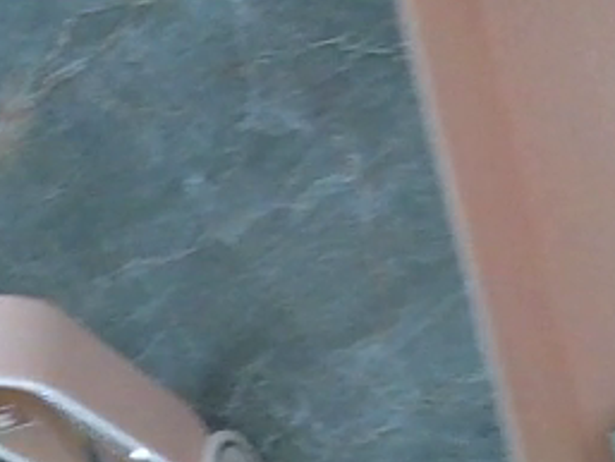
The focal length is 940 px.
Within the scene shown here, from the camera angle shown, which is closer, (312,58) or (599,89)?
(599,89)

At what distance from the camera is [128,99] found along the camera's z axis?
210mm

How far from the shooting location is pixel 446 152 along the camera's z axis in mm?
141

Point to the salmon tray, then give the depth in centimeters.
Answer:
(522,166), 17.9 centimeters

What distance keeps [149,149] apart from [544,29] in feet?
0.28

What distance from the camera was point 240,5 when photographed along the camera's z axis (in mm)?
203

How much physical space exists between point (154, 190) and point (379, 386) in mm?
66

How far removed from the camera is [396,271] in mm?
188

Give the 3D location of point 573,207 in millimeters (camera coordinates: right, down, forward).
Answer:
(48, -4, 175)

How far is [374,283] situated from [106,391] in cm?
6.3

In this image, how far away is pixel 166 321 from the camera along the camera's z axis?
20.3cm

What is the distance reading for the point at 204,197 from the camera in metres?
0.20

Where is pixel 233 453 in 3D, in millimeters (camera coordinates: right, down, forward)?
(-15, 44, 182)

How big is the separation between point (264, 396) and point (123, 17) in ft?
0.29

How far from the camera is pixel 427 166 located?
18.8 cm

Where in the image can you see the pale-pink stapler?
[96, 436]

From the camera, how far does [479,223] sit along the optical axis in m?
0.15

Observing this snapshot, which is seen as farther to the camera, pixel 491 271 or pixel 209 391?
pixel 209 391
